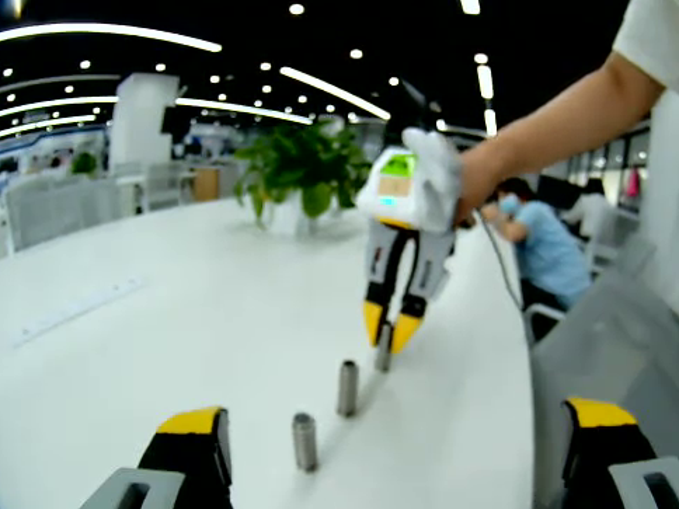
* **more remote of the spot at 296,226 and the spot at 236,205:** spot at 236,205
* **the spot at 272,206 depth value (centimetres):** 76.6
* **distance between the spot at 272,206 and the spot at 305,403 (centimetres):** 59.6
* **the spot at 216,265 distance from lens (centimetres):** 54.6
* **lens-to-spot at 305,403 distance (centimetres):** 24.8
